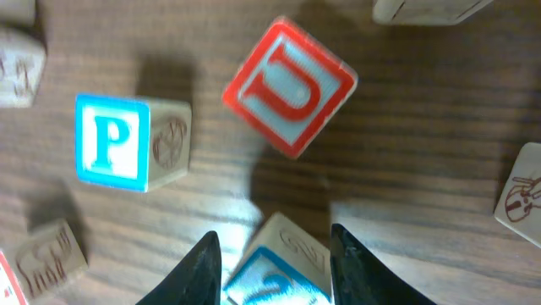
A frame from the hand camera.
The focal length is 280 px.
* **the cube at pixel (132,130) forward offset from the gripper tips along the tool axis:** 1.4 cm
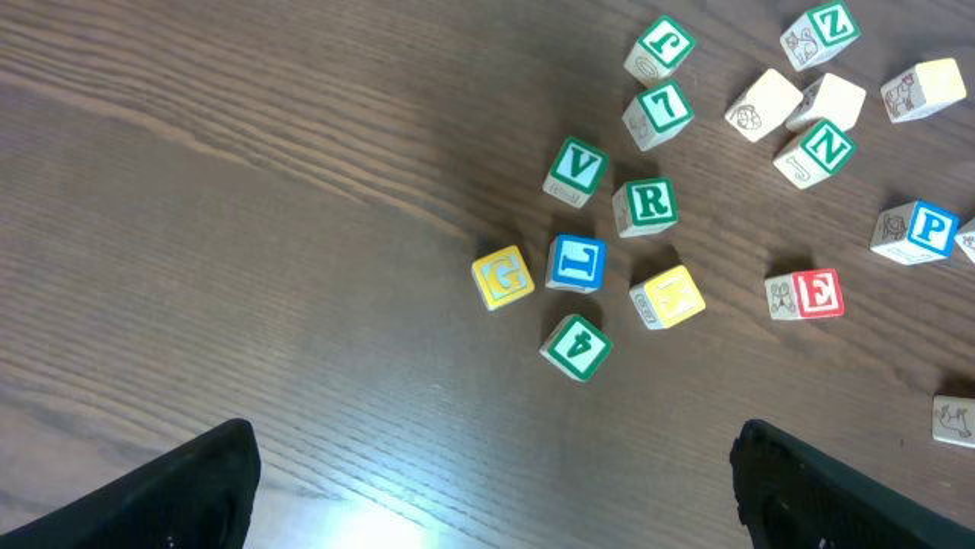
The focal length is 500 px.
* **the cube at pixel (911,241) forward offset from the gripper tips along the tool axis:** 22.4 cm
